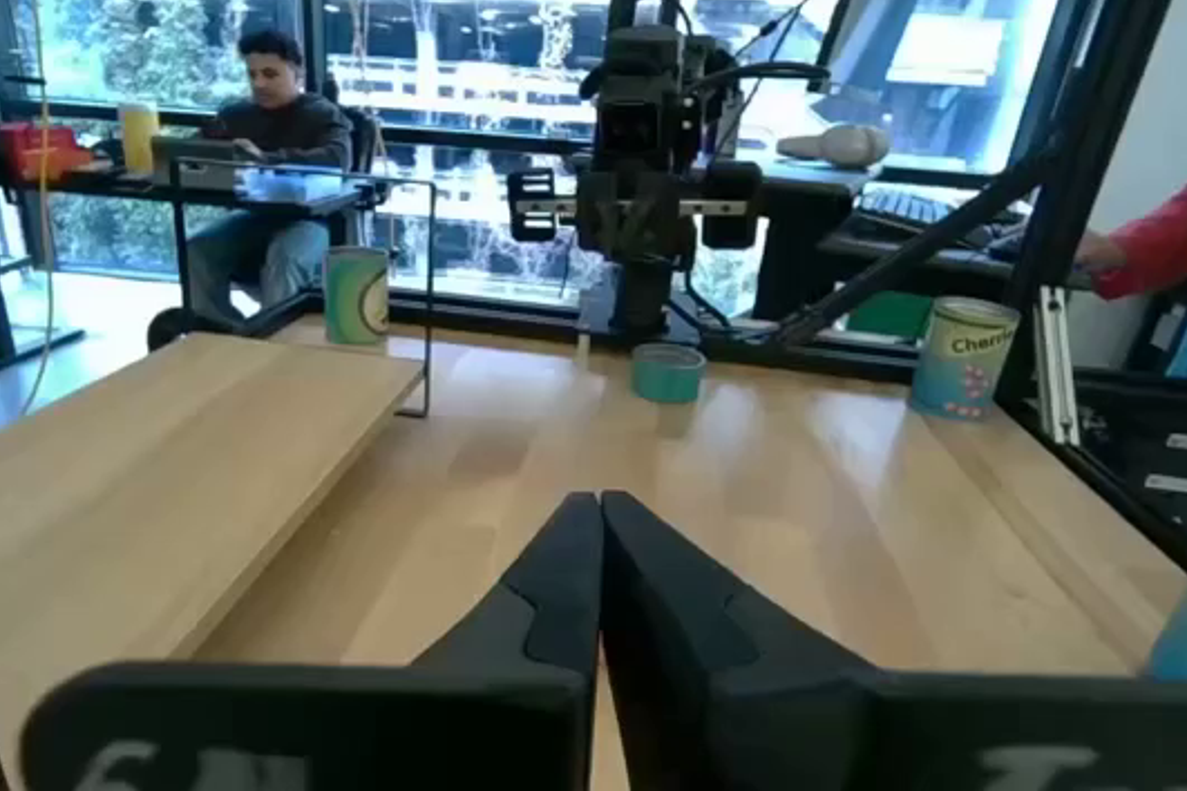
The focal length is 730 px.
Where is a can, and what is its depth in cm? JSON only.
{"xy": [973, 322], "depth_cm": 60.7}
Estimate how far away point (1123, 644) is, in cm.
37.7
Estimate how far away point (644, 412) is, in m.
0.61
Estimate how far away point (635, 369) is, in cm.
64.8
